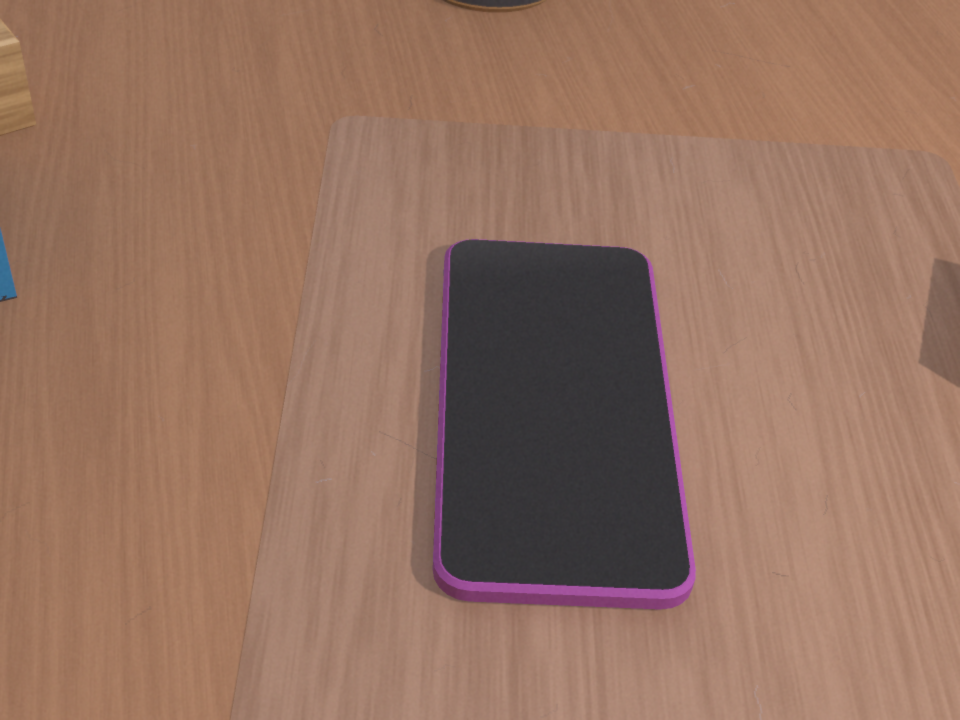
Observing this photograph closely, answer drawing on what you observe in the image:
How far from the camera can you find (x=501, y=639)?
0.357 m

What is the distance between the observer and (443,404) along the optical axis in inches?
16.08

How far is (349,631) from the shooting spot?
1.166 feet

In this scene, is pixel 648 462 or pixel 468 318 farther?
pixel 468 318

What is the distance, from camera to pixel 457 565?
1.193 ft

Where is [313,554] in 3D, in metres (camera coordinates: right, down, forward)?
(-0.048, 0.056, 0.373)

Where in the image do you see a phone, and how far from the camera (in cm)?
(557, 431), 40.3 cm

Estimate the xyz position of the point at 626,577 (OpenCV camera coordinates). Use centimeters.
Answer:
(4.1, 6.1, 36.4)

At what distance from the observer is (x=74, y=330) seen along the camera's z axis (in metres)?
0.434

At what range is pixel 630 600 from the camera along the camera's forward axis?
0.363 metres

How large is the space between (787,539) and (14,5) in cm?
41.3

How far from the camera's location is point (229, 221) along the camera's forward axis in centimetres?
48.0

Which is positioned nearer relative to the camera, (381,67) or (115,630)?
(115,630)

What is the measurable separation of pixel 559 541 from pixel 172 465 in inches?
4.71

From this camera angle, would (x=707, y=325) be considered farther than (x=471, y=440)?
Yes

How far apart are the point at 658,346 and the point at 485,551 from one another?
0.346 ft

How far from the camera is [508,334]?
17.06 inches

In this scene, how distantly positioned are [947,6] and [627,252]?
277mm
